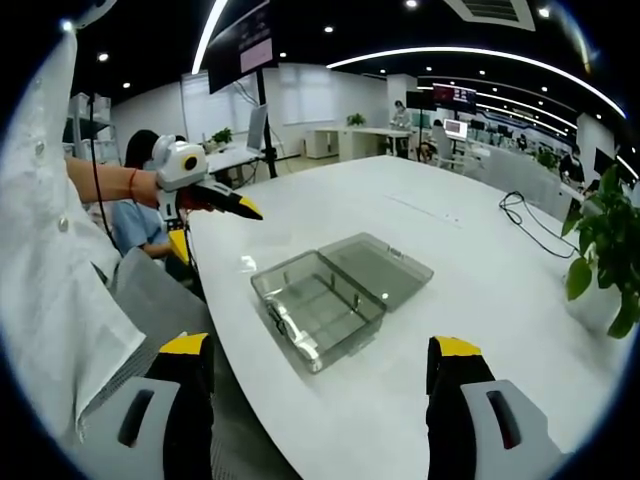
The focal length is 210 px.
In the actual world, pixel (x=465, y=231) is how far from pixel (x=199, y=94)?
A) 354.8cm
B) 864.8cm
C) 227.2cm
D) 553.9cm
D) 553.9cm
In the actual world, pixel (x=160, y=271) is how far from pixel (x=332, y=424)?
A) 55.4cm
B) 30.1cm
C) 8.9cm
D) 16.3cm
B) 30.1cm
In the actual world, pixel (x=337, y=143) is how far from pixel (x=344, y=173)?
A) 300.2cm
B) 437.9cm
B) 437.9cm
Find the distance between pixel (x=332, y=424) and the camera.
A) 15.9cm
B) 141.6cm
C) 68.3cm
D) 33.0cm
A) 15.9cm
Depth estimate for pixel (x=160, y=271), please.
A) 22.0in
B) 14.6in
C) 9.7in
C) 9.7in
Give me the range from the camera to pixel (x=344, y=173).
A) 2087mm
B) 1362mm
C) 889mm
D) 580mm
C) 889mm
